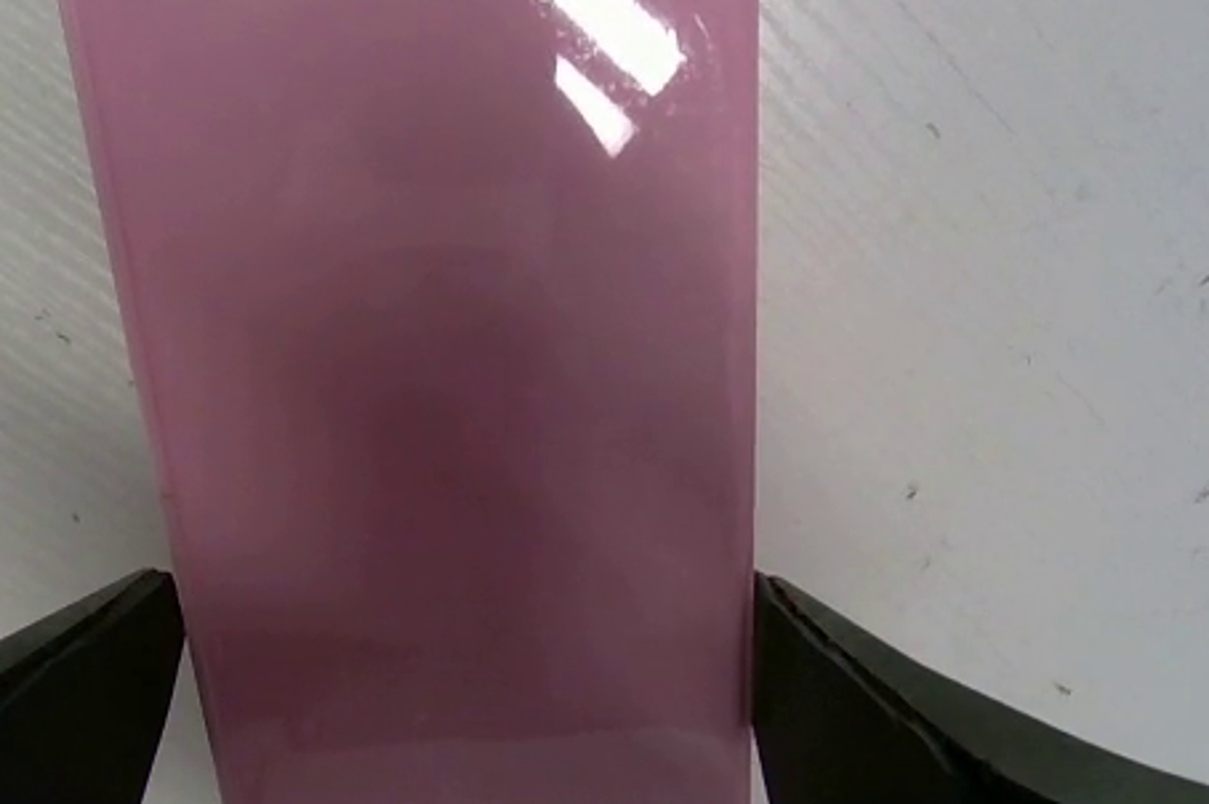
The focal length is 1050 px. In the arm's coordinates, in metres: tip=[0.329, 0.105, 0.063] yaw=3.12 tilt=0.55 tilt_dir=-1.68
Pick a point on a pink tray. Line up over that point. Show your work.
Pink tray: at (416, 86)
Going straight down, the gripper lands at: (460, 597)
Error right in the picture ≈ -0.004 m
Error up in the picture ≈ 0.068 m
Picture right, in the arm's axes = (cos(yaw), sin(yaw)) = (cos(3.12), sin(3.12)) = (-1.000, 0.022)
Picture up, in the arm's axes = (-sin(yaw), cos(yaw)) = (-0.022, -1.000)
Move = error right · picture right + error up · picture up = -0.004 · (-1.000, 0.022) + 0.068 · (-0.022, -1.000) = (0.003, -0.068) m
Goal = tip + move = (0.329, 0.105) + (0.003, -0.068) = (0.332, 0.037) m
Distance to move = √(0.003² + (-0.068)²) = 0.068 m
Lined up before moving (within 0.02 m)? 0.068 ≥ 0.02, so no
